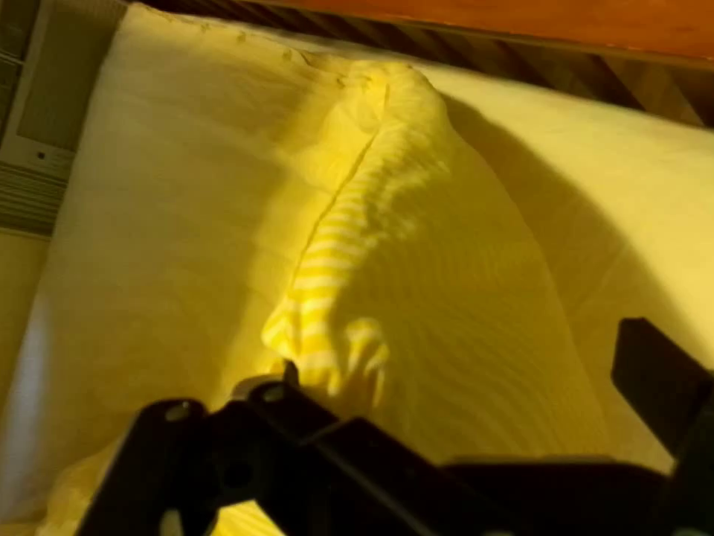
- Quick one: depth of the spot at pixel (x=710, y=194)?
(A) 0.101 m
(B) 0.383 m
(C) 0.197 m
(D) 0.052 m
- B
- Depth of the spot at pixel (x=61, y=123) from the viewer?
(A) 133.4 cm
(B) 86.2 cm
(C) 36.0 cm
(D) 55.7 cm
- A
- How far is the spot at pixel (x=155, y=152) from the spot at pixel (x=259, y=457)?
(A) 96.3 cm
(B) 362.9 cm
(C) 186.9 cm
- A
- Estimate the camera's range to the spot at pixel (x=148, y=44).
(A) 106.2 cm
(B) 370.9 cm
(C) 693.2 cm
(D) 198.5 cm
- A
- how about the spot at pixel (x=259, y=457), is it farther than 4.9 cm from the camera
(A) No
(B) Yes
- B
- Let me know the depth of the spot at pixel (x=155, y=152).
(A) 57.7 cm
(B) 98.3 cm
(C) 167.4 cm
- B
